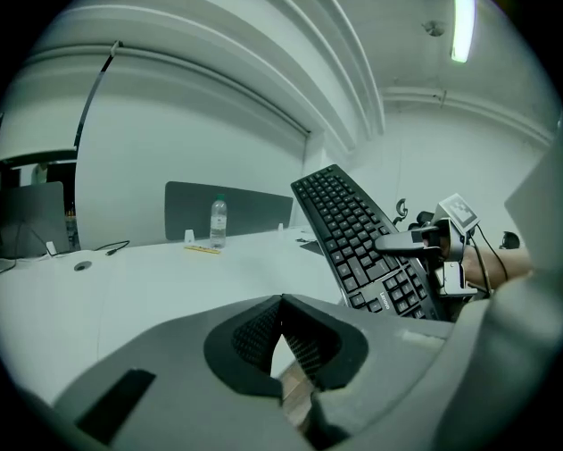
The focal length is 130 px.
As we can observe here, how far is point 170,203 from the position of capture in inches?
17.03

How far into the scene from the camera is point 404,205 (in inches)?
43.11

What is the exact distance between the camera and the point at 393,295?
0.446ft

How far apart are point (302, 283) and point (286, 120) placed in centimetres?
133.8

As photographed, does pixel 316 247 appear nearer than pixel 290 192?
Yes

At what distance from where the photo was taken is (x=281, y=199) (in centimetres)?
90.8

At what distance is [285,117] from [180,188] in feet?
3.620

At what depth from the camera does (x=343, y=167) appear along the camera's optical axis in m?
1.853

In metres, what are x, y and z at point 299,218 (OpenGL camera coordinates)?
(0.198, 0.079, -1.479)

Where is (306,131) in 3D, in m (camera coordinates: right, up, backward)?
(0.271, 1.025, -1.283)

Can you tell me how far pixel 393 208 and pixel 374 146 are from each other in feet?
3.315

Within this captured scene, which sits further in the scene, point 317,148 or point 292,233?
point 317,148

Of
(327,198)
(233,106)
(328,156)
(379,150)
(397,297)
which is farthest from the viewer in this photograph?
(379,150)

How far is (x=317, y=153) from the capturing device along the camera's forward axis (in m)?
1.302

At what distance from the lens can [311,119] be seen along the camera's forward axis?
1.077 metres

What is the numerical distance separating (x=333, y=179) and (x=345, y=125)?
170.4cm

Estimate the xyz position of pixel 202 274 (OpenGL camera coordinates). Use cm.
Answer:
(-22.7, -14.2, -34.5)

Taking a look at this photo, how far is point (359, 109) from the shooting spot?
0.967 meters

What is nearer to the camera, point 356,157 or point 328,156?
point 328,156

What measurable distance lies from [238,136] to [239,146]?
77 millimetres

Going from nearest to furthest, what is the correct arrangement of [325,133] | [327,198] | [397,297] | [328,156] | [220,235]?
[397,297] → [327,198] → [220,235] → [325,133] → [328,156]

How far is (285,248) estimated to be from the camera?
0.649 meters

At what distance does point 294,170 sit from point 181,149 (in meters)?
1.030
